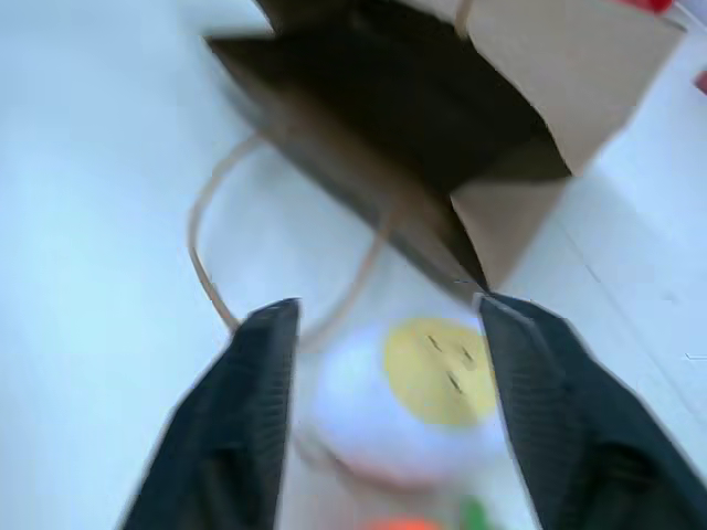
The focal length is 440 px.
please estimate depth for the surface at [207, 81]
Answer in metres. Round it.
About 0.26 m.
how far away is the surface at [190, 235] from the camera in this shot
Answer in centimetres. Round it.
About 21 cm.
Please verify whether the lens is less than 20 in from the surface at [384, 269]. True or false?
True.
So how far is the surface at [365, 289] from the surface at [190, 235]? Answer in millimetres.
About 88 mm.
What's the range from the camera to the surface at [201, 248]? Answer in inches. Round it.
About 8 in.
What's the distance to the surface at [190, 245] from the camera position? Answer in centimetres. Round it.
About 20 cm.
